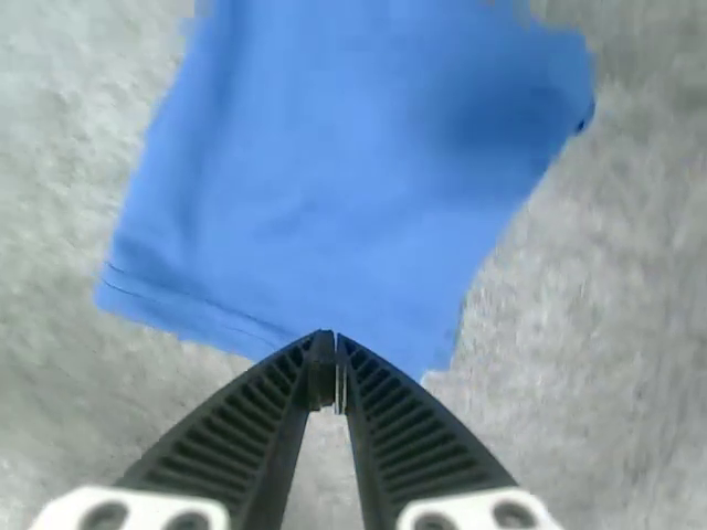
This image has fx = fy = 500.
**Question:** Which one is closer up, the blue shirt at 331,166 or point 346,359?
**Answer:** Of the blue shirt at 331,166 and point 346,359, the lower depth value goes to point 346,359.

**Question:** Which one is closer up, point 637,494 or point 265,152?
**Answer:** Of point 637,494 and point 265,152, the lower depth value goes to point 265,152.

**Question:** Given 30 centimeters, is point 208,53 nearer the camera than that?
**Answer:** yep

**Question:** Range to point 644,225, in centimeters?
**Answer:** The distance between the lens and point 644,225 is 20.6 centimeters.

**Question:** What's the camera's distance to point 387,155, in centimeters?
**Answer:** In this image, the depth of point 387,155 is roughly 20.4 centimeters.

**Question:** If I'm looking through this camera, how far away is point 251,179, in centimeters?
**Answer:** The camera is separated from point 251,179 by 21.0 centimeters.

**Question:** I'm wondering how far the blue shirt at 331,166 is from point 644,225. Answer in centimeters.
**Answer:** The direct distance between point 644,225 and the blue shirt at 331,166 works out to 13.1 centimeters.

